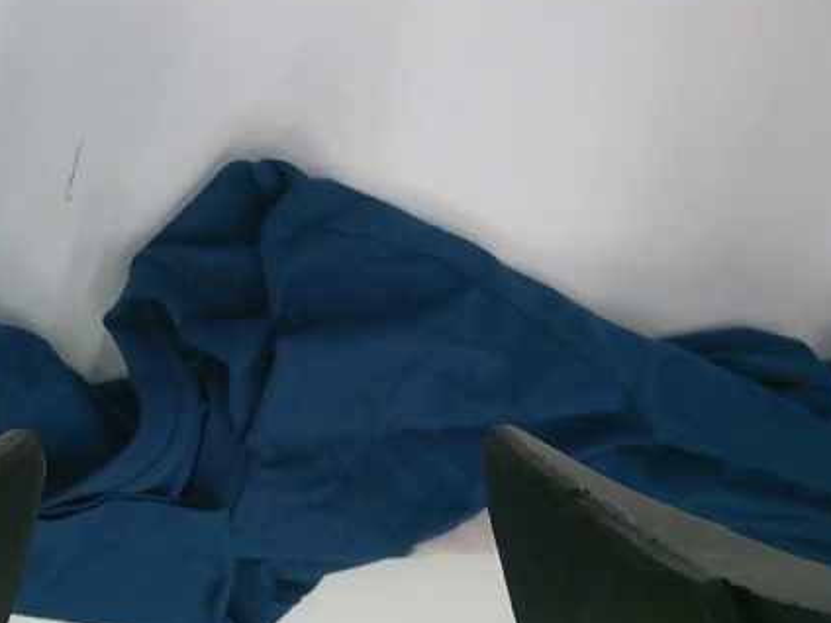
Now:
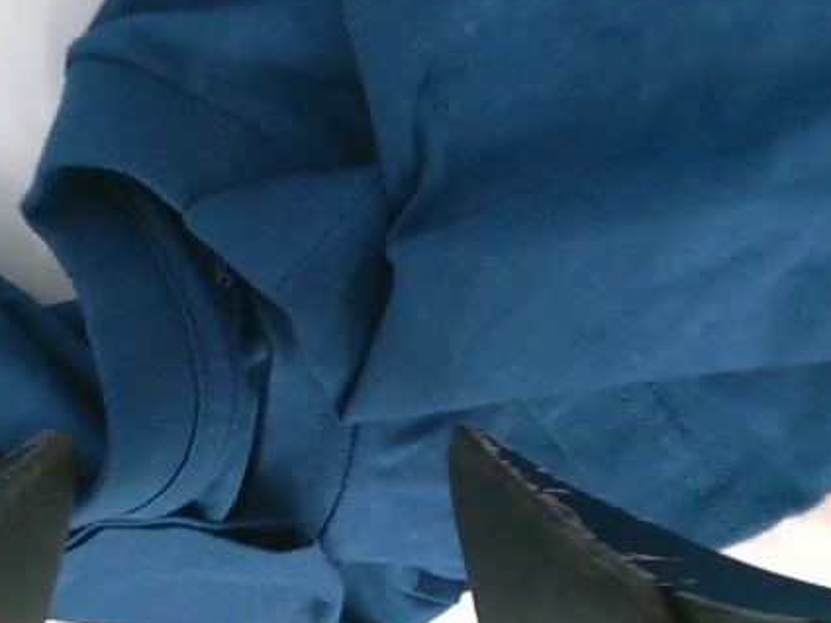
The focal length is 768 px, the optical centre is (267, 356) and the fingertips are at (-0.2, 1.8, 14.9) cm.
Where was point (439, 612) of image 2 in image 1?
[287, 608]
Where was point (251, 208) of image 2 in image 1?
[210, 329]
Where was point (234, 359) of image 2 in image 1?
[194, 406]
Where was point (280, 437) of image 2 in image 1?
[208, 458]
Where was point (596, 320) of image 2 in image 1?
[361, 387]
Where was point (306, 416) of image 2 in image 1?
[223, 446]
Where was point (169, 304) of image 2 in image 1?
[168, 372]
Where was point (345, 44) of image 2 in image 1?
[259, 264]
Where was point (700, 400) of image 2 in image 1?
[415, 452]
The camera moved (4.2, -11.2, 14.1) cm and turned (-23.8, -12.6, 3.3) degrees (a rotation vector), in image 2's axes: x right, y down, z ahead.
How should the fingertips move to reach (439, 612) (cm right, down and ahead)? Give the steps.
Same point in image 1: (287, 608)
Lens distortion: small
Corrected for the turn = (287, 608) rotated by (23.8, 12.6, -3.3) degrees = (462, 275)
Shift in y = 275 - 612 = -337 px
Pixels from centre = 275 - 356 = -81 px
Depth = (focal length · move down - pixels from centre · move ahead) / shift = (768 · (-11.2) - (-81) · 14.1) / (-337) = (-8601.6 - (-1142.1)) / (-337) = -7459.5 / (-337) = 22.1 cm
Right of the camera = (x - centre x) · depth / focal length = (439 - 267) · 22.1 / 768 = 4.9 cm
Down from the camera = (y - centre y) · depth / focal length = (612 - 356) · 22.1 / 768 = 7.4 cm
Offset = (right, down, depth) - fingertips = (4.9, 7.4, 22.1) - (-0.2, 1.8, 14.9) = (5.1, 5.6, 7.2) cm
Would the fingertips close on that exact spot? no
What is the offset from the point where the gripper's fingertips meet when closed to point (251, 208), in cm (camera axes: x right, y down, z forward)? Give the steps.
Same point in image 1: (210, 329)
Lens distortion: small
Corrected for the turn = (210, 329) rotated by (23.8, 12.6, -3.3) degrees = (374, -20)
Shift in y = -20 - 208 = -228 px
Pixels from centre = -20 - 356 = -376 px
Depth = (focal length · move down - pixels from centre · move ahead) / shift = (768 · (-11.2) - (-376) · 14.1) / (-228) = (-8601.6 - (-5301.6)) / (-228) = -3300 / (-228) = 14.5 cm
Right of the camera = (x - centre x) · depth / focal length = (251 - 267) · 14.5 / 768 = -0.3 cm
Down from the camera = (y - centre y) · depth / focal length = (208 - 356) · 14.5 / 768 = -2.8 cm
Offset = (right, down, depth) - fingertips = (-0.3, -2.8, 14.5) - (-0.2, 1.8, 14.9) = (-0.1, -4.6, -0.4) cm
Would the fingertips close on that exact spot? no
